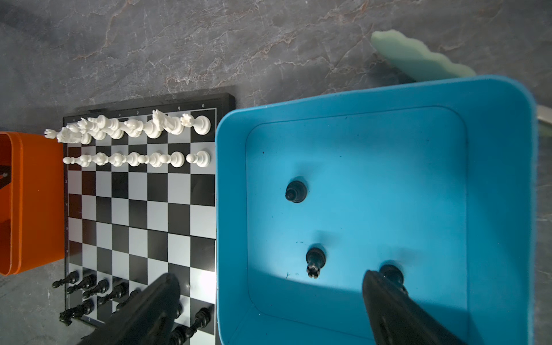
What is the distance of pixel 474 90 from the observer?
11.0 centimetres

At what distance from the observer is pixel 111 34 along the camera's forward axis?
0.27 metres

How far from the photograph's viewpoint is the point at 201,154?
0.20m

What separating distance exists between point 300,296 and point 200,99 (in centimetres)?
21.0

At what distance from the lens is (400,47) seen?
0.432 ft

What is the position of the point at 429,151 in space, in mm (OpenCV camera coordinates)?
(125, -14, 151)

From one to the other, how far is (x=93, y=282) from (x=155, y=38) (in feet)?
1.04

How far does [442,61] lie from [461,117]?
0.05m

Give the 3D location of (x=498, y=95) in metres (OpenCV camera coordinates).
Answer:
(0.124, -0.038, 0.105)

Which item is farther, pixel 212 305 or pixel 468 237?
pixel 212 305

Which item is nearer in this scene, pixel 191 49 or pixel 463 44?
pixel 463 44

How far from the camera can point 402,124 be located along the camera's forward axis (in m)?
0.16

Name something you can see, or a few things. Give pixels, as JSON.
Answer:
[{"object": "blue tray", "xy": [358, 93]}]

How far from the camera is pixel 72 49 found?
11.77 inches

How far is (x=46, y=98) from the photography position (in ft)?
1.06

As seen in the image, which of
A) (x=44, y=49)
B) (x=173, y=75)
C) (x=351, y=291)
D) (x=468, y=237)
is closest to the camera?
(x=468, y=237)

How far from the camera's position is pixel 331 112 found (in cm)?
16.1

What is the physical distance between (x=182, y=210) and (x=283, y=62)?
18.0 centimetres
